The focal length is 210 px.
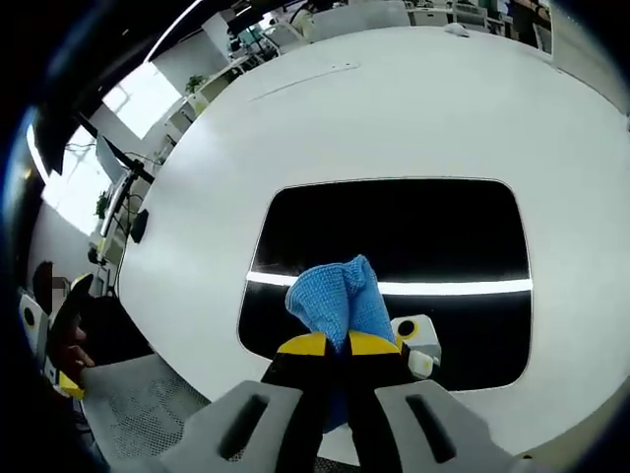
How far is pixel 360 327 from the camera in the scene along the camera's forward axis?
0.101m

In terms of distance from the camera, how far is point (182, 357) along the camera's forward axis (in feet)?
0.574

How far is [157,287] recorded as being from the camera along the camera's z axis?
250mm

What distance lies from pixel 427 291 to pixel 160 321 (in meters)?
0.338

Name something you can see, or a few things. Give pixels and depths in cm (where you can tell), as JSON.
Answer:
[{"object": "blue cleaning cloth", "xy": [340, 301], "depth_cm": 10.0}, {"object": "dark rectangular mirror", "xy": [394, 232]}, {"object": "white table", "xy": [413, 108], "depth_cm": 21.1}]

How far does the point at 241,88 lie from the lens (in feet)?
1.991

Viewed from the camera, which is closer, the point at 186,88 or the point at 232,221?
the point at 232,221

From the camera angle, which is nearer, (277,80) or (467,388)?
(467,388)

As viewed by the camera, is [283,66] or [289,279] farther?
[283,66]

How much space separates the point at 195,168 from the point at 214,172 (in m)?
0.115

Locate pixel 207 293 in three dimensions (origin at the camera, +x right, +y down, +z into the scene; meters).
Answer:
(-0.135, 0.061, 0.199)

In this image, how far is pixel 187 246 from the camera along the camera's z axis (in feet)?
0.823

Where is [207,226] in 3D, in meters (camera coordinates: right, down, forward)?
(-0.164, -0.018, 0.249)

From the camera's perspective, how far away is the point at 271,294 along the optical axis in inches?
6.51

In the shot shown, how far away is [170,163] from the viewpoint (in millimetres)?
524

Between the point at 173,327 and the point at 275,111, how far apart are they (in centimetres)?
40.1

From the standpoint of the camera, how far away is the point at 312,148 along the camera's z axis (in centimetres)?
23.5

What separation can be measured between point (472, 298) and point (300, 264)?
0.133 m
